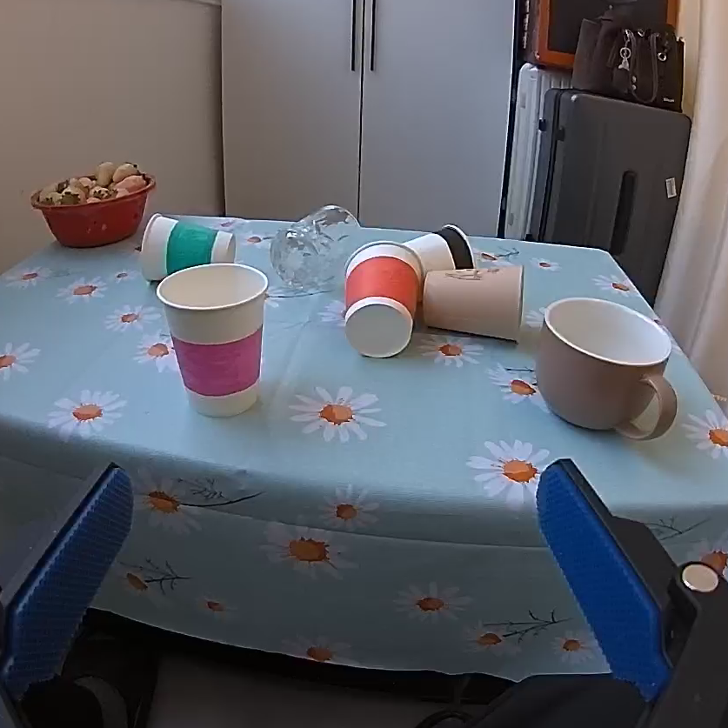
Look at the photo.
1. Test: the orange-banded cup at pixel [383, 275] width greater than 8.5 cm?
no
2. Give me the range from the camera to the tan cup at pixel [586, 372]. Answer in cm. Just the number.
32.0
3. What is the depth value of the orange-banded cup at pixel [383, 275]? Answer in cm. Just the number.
44.1
